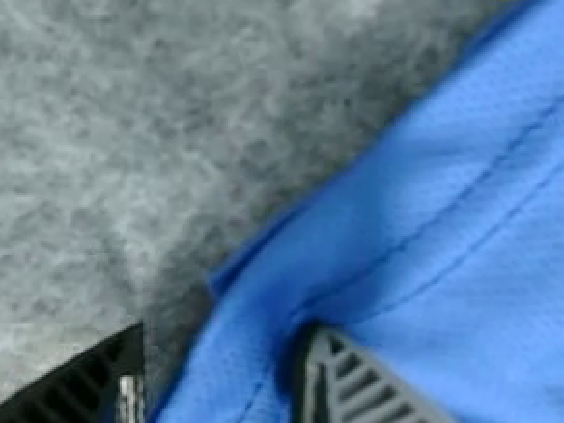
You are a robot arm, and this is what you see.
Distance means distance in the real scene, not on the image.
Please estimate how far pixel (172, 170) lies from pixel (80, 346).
30 millimetres

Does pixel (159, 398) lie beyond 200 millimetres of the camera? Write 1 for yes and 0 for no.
0

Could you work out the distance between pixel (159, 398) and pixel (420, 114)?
56 millimetres

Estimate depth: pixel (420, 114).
122 millimetres

